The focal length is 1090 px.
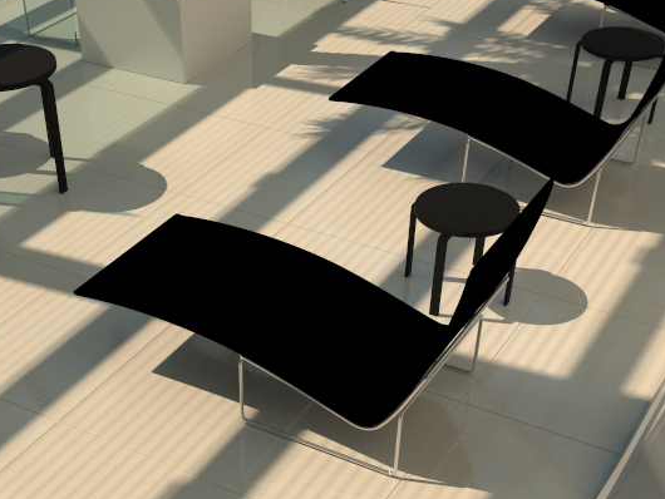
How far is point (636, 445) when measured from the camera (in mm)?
3956

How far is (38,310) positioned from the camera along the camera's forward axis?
241 inches

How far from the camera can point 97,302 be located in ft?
20.3

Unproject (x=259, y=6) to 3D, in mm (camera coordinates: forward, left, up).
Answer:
(10351, 670, 2075)

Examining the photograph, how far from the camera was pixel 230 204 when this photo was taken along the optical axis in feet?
23.7

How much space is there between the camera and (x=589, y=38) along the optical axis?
8.25 meters

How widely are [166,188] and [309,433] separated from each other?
8.80ft

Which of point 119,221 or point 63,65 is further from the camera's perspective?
point 63,65

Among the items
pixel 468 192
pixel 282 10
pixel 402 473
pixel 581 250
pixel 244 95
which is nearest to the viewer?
pixel 402 473

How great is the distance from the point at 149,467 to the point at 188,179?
9.53 ft

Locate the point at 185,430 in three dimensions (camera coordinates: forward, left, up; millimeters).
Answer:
(5227, 707, -858)

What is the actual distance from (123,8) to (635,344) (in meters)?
4.87

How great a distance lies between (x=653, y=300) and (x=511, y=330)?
34.2 inches

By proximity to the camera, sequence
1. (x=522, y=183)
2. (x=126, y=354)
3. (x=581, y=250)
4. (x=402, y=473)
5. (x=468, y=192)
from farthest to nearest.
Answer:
(x=522, y=183), (x=581, y=250), (x=468, y=192), (x=126, y=354), (x=402, y=473)

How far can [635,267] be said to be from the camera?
6635mm

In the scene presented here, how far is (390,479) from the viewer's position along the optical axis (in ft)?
16.3

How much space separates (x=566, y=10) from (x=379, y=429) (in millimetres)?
5991

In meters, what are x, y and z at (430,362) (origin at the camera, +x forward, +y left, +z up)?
(4.58, -0.41, -0.47)

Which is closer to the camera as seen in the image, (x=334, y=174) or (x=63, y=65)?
(x=334, y=174)

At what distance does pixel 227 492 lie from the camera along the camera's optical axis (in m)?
4.86

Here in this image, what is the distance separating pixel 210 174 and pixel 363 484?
321 cm

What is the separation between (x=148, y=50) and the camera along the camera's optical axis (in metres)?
8.90
